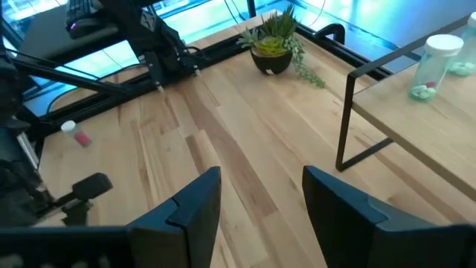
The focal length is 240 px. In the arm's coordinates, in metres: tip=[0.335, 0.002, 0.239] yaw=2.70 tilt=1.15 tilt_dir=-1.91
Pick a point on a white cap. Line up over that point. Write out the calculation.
White cap: at (443, 45)
Going straight down, the gripper lands: below the picture
Error right in the picture ≈ 0.161 m
Error up in the picture ≈ 0.141 m
Picture right, in the arm's axes = (cos(yaw), sin(yaw)) = (cos(2.70), sin(2.70)) = (-0.904, 0.427)
Picture up, in the arm's axes = (-sin(yaw), cos(yaw)) = (-0.427, -0.904)
Move = error right × picture right + error up × picture up = 0.161 × (-0.904, 0.427) + 0.141 × (-0.427, -0.904) = (-0.206, -0.059) m
Target = tip + move = (0.335, 0.002) + (-0.206, -0.059) = (0.129, -0.057) m
Length of the move = √((-0.206)² + (-0.059)²) = 0.214 m
Lined up before moving (within 0.02 m)? 0.214 ≥ 0.02, so no
